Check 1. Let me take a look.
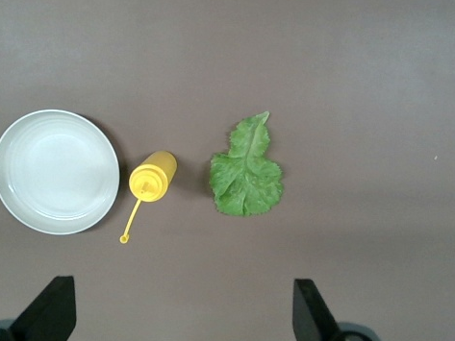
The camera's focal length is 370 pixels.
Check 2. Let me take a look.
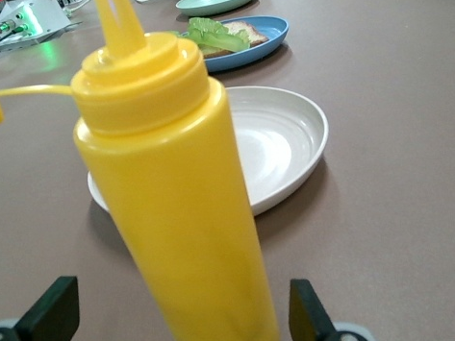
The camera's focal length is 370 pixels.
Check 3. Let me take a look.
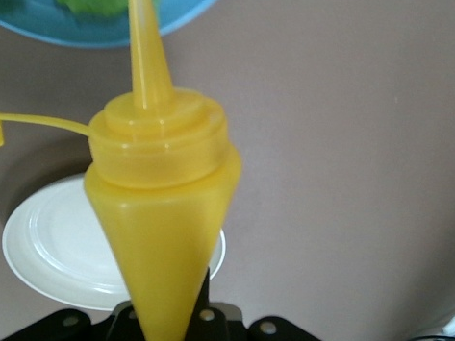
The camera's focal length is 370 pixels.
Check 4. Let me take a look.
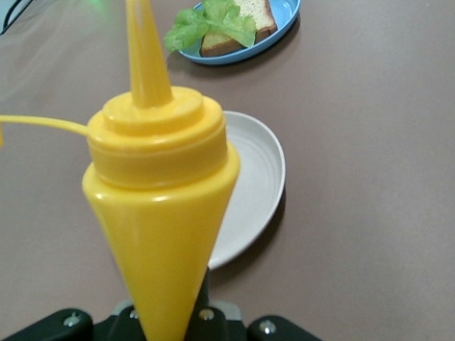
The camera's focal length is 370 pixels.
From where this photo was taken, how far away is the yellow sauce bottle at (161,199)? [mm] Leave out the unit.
90
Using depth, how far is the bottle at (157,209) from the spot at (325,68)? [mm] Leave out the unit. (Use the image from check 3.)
225
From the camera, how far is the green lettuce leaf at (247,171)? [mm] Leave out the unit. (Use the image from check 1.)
580
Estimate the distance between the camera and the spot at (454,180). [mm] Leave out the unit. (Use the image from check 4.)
318
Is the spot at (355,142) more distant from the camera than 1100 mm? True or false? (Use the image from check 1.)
False.
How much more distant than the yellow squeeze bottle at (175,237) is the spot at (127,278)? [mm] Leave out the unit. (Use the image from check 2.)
128
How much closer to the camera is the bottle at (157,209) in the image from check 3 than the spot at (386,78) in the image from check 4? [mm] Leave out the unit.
323
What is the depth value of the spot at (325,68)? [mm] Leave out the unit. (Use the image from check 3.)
276
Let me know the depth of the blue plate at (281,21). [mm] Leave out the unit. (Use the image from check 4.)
521
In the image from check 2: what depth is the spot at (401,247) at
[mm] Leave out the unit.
216
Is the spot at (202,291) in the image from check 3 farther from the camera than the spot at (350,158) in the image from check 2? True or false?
False.
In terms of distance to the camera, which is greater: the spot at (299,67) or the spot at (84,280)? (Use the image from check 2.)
spot at (299,67)
